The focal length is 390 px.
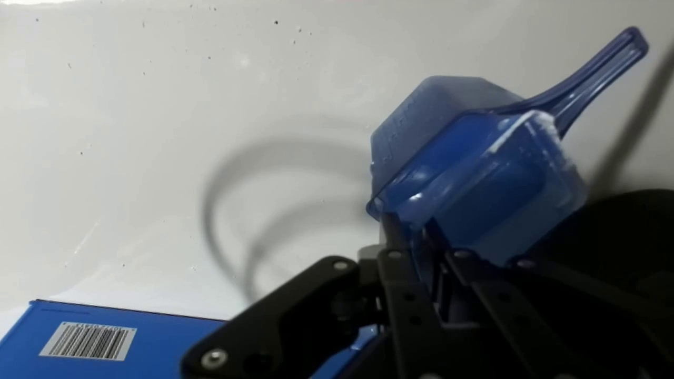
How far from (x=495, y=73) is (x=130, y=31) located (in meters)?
0.207

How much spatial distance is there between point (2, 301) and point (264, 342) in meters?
0.235

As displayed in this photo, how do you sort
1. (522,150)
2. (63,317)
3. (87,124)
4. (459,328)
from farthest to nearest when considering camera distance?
(63,317), (87,124), (522,150), (459,328)

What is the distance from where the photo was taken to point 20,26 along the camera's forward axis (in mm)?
184

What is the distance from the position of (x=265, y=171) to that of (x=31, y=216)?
131 mm

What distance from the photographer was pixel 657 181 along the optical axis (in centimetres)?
30.2

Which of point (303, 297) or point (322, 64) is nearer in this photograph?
point (303, 297)

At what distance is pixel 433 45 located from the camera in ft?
0.743

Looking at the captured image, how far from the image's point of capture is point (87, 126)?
205mm

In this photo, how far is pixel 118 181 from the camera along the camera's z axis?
0.219m

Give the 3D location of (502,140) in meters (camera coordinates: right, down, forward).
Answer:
(0.064, -0.020, 0.151)

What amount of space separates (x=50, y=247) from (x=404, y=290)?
22.4 centimetres

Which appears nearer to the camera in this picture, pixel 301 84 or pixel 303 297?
pixel 303 297

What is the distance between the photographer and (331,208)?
0.830 ft

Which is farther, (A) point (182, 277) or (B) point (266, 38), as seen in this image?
(A) point (182, 277)

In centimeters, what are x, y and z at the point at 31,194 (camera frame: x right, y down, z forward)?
(-16.9, 0.1, 21.2)

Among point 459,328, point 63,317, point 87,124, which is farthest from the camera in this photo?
point 63,317

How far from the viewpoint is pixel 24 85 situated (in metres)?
0.193

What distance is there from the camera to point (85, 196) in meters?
0.219

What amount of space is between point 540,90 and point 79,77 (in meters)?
0.268

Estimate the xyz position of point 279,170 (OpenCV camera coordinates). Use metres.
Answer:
(-0.037, -0.014, 0.236)

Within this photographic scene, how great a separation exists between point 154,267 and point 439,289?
0.614ft

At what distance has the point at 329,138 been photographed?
0.235m
